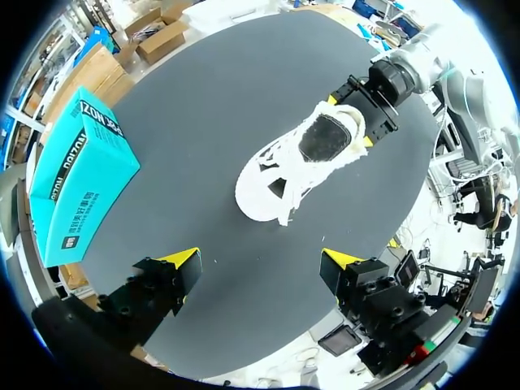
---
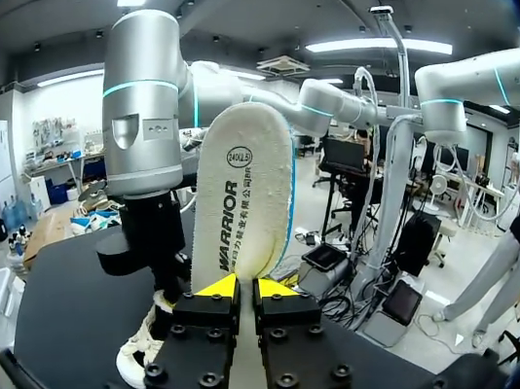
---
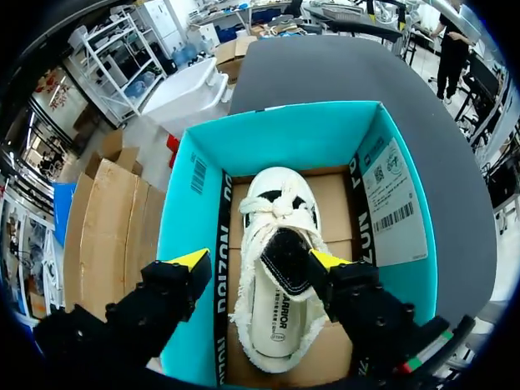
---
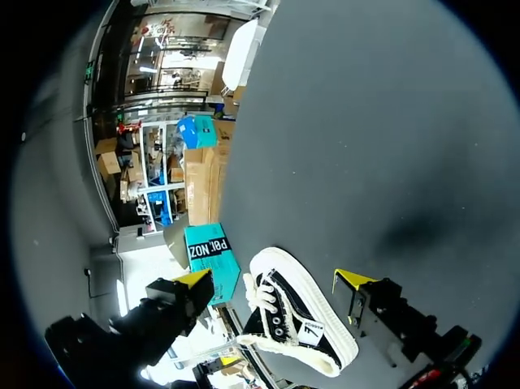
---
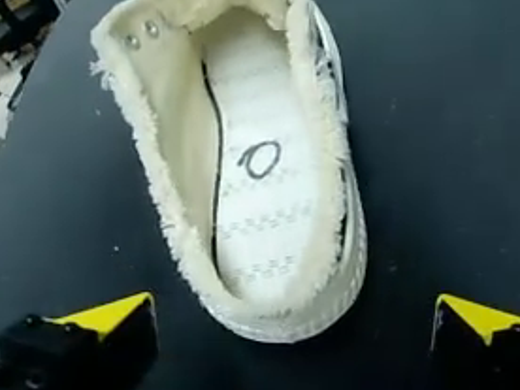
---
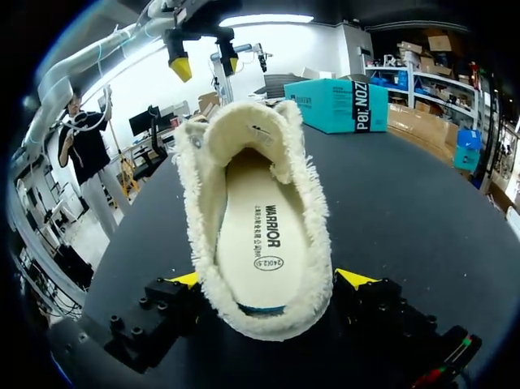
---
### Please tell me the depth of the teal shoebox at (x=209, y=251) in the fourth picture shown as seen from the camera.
Approx. 53.5 centimeters

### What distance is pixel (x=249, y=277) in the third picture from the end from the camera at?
Approx. 27.2 centimeters

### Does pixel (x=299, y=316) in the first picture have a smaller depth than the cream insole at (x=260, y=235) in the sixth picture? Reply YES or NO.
NO

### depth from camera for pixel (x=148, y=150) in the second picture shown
Approx. 18.2 centimeters

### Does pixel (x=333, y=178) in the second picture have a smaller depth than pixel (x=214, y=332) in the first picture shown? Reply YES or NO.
NO

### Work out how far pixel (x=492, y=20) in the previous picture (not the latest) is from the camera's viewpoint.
Approx. 24.1 centimeters

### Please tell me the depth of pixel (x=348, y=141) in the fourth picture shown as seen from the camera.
Approx. 16.6 centimeters

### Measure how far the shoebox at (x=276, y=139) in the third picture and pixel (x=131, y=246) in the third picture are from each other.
Approx. 45.0 centimeters

